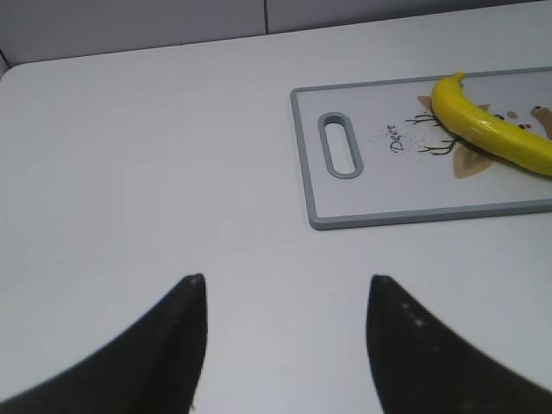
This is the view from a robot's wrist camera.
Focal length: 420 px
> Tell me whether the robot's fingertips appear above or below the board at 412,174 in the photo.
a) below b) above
a)
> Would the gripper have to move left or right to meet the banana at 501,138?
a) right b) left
a)
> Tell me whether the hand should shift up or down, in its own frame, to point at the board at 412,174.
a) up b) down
b)
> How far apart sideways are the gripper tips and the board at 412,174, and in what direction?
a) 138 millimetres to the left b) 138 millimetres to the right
b)
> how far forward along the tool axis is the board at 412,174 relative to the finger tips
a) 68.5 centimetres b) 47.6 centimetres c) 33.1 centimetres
c)
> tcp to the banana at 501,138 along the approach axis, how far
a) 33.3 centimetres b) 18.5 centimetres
a)
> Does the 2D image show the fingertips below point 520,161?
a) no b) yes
b)
